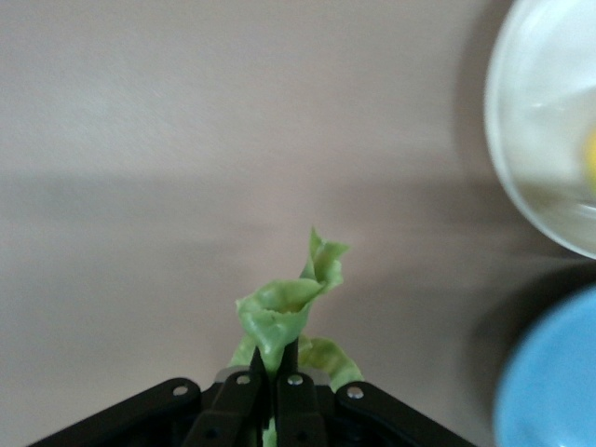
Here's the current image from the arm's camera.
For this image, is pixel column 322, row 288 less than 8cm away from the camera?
Nope.
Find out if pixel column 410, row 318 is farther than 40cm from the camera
Nope.
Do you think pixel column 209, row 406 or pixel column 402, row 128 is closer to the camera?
Pixel column 209, row 406.
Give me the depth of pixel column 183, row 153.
22.6cm.
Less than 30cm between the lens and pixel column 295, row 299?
Yep.
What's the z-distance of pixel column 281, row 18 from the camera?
20.8cm.
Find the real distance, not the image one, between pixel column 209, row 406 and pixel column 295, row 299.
4.6cm.
